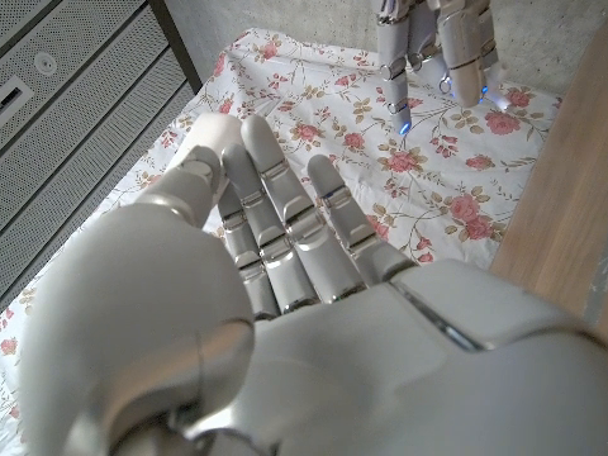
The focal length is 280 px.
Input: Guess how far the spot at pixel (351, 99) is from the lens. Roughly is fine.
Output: Its depth is about 0.79 meters.
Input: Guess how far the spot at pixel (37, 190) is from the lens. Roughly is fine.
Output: Its depth is about 1.10 meters.
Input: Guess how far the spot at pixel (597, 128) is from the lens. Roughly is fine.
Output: Its depth is about 0.44 meters.
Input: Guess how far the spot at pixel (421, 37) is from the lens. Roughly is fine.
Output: Its depth is about 0.24 meters.
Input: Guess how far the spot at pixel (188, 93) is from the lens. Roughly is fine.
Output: Its depth is about 1.61 meters.
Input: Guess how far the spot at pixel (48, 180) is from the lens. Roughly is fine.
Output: Its depth is about 1.13 meters.
